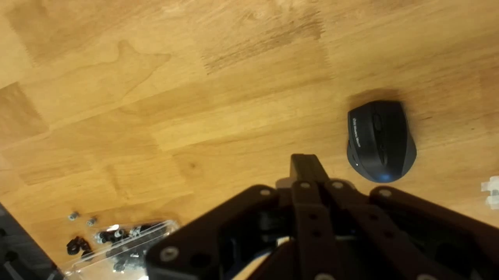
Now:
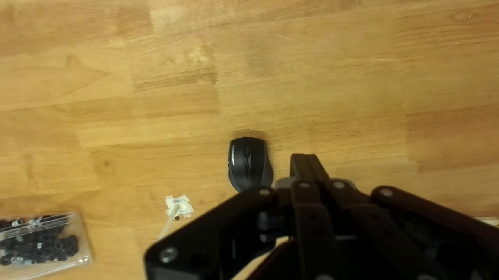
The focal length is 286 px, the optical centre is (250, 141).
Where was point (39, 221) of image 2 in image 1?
[139, 231]
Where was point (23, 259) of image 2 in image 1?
[134, 265]
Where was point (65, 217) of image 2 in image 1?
[164, 226]
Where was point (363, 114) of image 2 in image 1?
out of view
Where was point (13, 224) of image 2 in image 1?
[115, 235]
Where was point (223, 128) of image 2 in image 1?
[338, 100]
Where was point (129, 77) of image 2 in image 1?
[197, 54]
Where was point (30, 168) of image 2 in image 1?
[115, 179]
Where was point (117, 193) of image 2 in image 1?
[211, 195]
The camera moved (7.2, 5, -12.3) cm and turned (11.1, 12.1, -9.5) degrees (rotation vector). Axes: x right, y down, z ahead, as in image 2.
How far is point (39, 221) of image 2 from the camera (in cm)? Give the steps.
Match in image 1: (139, 231)
Lens distortion: small
Without the rotation = (139, 231) rotated by (-11.1, -12.1, 9.5) degrees = (26, 283)
Parallax in y = 283 - 221 = 62 px
Pixels from centre = 283 - 141 = 142 px
Depth = (focal length * move down - pixels from centre * move ahead) / parallax = (286 * 5 - 142 * (-12.3)) / 62 = (1430 - (-1746.6)) / 62 = 3176.6 / 62 = 51.2 cm
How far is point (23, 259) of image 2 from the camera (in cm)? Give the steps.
Match in image 1: (134, 265)
Lens distortion: small
Without the rotation = (134, 265) rotated by (-11.1, -12.1, 9.5) degrees = (6, 328)
Parallax in y = 328 - 259 = 69 px
Pixels from centre = 328 - 141 = 187 px
Depth = (focal length * move down - pixels from centre * move ahead) / parallax = (286 * 5 - 187 * (-12.3)) / 69 = (1430 - (-2300.1)) / 69 = 3730.1 / 69 = 54.1 cm
